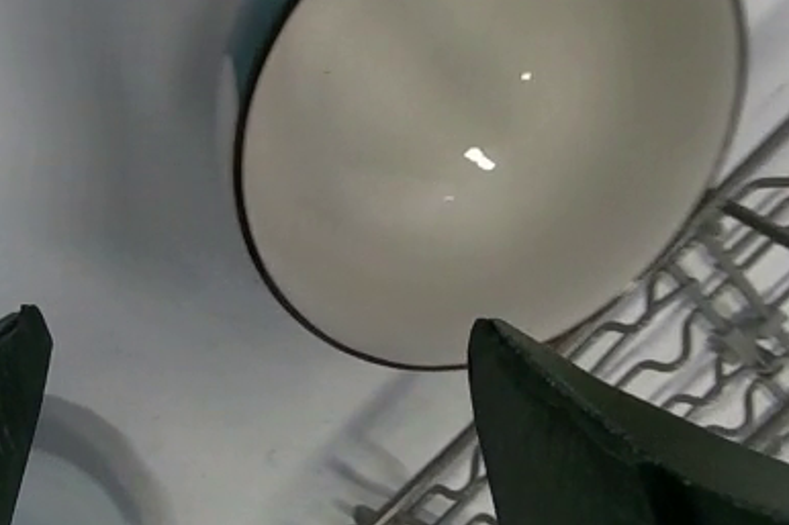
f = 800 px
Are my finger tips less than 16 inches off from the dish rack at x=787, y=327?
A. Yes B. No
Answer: A
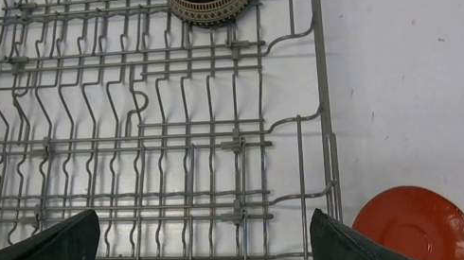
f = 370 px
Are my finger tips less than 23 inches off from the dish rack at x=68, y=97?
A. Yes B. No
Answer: A
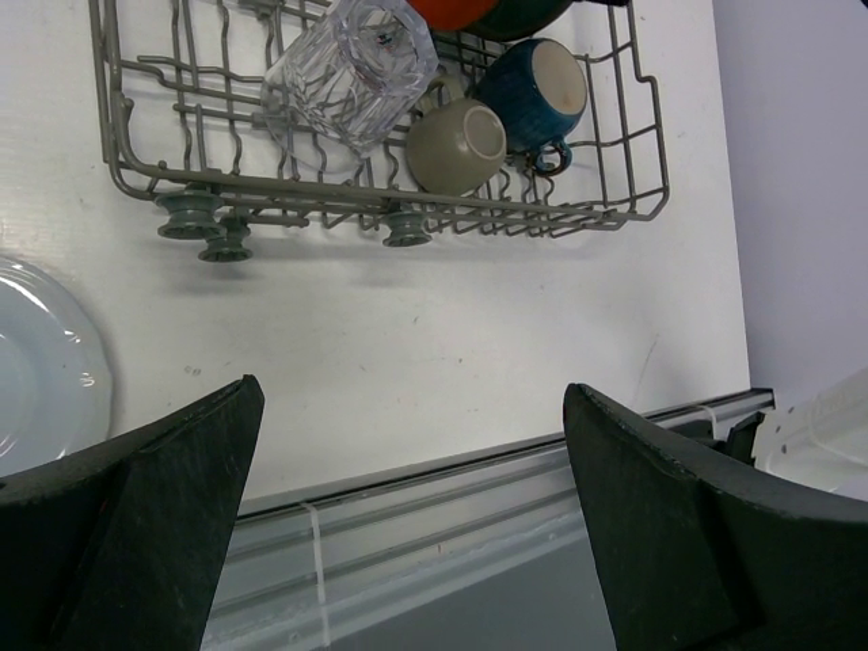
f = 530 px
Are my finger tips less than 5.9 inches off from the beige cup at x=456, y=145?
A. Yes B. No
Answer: B
